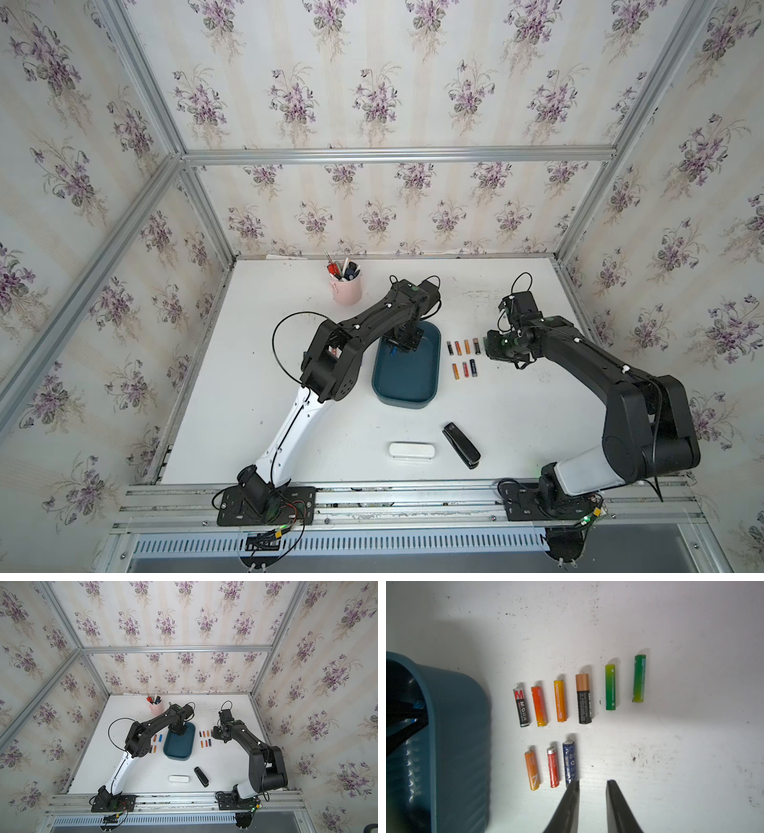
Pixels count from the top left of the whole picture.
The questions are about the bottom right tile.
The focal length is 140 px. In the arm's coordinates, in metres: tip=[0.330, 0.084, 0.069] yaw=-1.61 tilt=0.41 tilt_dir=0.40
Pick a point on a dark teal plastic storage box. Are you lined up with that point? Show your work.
Dark teal plastic storage box: pixel (458, 734)
Going straight down, the gripper lands at: (599, 750)
Offset right in the image: about -0.121 m
Offset up in the image: about 0.025 m
Image right, in the arm's axes = (cos(yaw), sin(yaw)) = (cos(-1.61), sin(-1.61)) = (-0.039, -0.999)
Image up, in the arm's axes = (-sin(yaw), cos(yaw)) = (0.999, -0.039)
Move = offset right * image right + offset up * image up = -0.121 * (-0.039, -0.999) + 0.025 * (0.999, -0.039) = (0.030, 0.120) m
New position = tip + move = (0.330, 0.084) + (0.030, 0.120) = (0.360, 0.204) m
Length of the move = sqrt(0.030^2 + 0.120^2) = 0.124 m
Lined up (within 0.02 m)? 0.124 >= 0.02, so no
